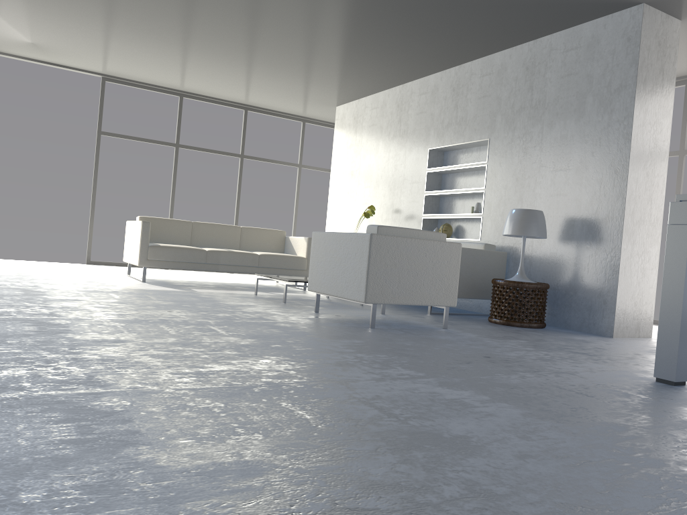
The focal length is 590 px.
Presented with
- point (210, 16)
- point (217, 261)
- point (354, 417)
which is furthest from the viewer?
point (217, 261)

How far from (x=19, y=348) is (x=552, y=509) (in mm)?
1934

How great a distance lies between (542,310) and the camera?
4.65 metres

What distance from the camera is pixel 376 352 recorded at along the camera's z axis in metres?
2.83

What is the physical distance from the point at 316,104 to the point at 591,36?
4338 millimetres

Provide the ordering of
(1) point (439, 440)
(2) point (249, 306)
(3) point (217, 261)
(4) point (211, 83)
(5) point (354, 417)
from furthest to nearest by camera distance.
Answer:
(4) point (211, 83) > (3) point (217, 261) > (2) point (249, 306) > (5) point (354, 417) > (1) point (439, 440)

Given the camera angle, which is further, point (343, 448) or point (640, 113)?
point (640, 113)

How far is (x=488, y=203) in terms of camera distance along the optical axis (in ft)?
18.6

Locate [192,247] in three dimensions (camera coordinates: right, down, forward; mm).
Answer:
(-1512, -98, 5971)

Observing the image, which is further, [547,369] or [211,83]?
[211,83]

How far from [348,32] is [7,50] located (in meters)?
4.35

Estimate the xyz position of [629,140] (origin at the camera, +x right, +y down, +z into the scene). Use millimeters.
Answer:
(2134, -873, 4437)

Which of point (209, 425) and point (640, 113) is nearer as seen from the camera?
point (209, 425)

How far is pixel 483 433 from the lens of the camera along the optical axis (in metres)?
1.63

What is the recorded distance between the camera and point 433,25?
204 inches

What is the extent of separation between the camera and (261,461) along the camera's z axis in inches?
50.3

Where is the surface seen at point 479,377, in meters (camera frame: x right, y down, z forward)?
(0.55, 0.49, 2.42)

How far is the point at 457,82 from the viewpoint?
6.19m

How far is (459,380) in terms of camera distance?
2335 millimetres

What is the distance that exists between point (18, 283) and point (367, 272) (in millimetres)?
2777

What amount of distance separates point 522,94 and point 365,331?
3047mm

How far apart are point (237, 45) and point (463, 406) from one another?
525cm

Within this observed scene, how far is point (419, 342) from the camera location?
10.7 feet
